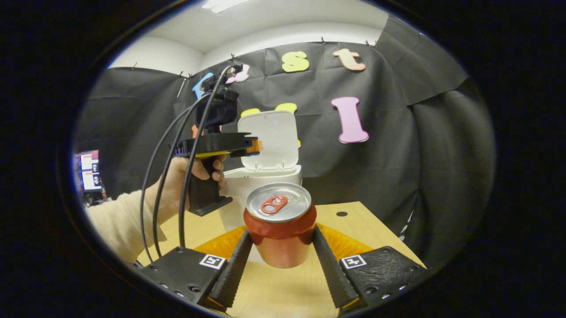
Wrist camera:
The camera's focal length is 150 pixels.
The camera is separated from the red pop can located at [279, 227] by 9.6 cm.
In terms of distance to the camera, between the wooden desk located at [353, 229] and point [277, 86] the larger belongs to point [277, 86].
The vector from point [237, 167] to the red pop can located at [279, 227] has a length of 79.3 cm.
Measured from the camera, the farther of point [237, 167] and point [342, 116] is point [237, 167].
